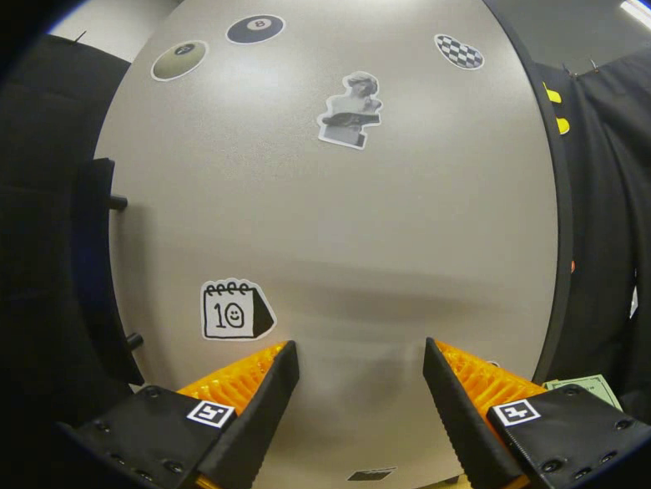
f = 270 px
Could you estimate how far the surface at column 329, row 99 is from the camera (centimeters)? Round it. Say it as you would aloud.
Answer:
Thirteen centimetres.
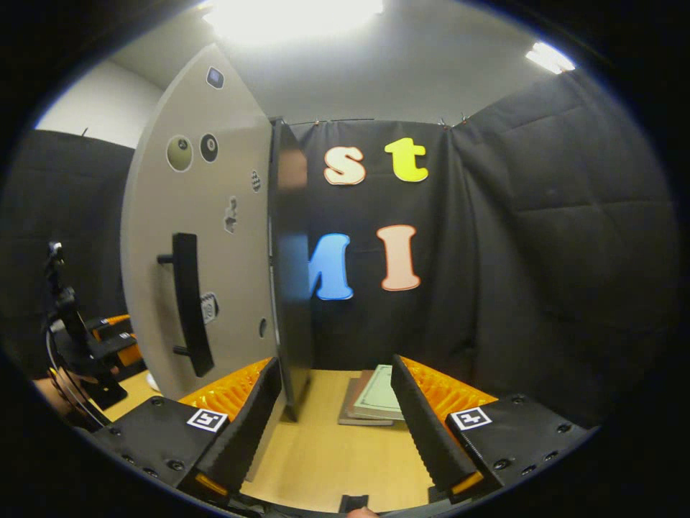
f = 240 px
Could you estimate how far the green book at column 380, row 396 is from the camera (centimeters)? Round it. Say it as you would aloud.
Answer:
Forty-eight centimetres.
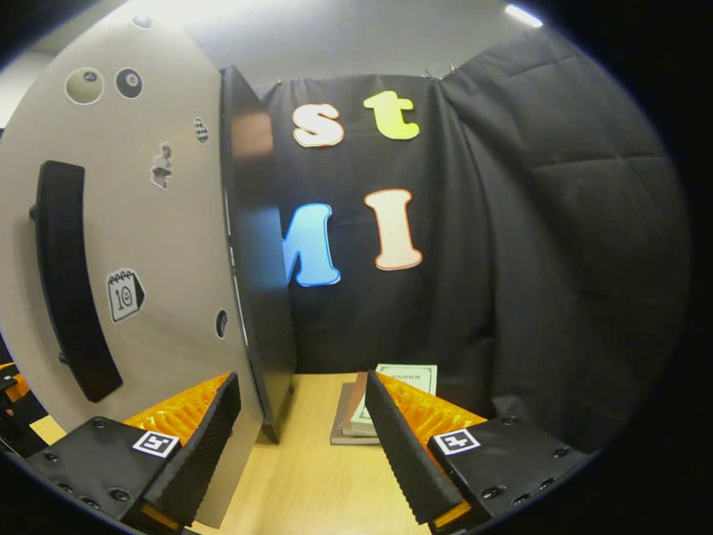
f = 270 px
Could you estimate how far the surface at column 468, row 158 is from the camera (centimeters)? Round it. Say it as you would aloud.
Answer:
Seventy-eight centimetres.
